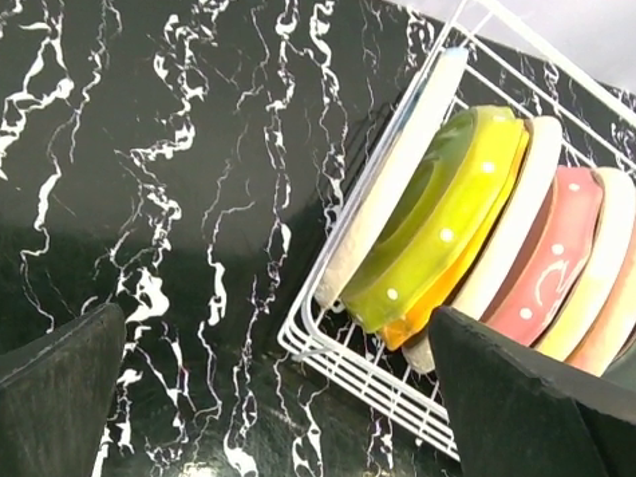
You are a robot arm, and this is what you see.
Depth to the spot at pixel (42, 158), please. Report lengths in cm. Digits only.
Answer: 39.8
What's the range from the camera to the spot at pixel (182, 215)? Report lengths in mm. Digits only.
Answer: 431
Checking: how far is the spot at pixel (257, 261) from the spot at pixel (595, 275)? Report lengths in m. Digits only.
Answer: 0.251
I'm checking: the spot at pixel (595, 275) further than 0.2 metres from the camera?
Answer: yes
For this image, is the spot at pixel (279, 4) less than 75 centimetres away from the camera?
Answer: yes
